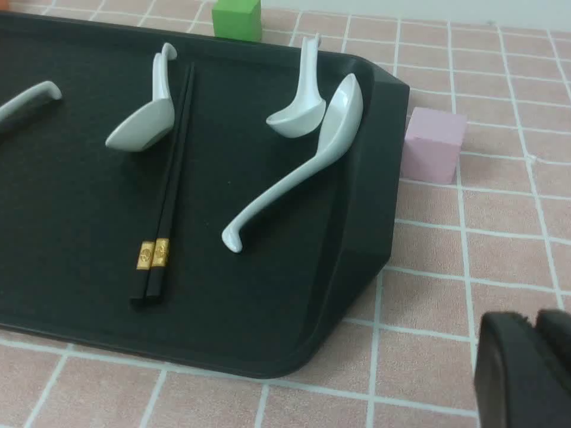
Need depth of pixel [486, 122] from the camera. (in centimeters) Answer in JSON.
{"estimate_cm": 43.9}

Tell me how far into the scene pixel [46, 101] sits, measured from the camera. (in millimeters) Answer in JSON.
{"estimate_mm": 430}

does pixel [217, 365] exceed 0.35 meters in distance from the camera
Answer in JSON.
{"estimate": false}

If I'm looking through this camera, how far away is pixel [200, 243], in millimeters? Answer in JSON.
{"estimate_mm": 327}

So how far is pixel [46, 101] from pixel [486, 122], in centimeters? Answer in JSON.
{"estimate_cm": 35.2}

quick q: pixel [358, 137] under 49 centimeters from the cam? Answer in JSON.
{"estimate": true}

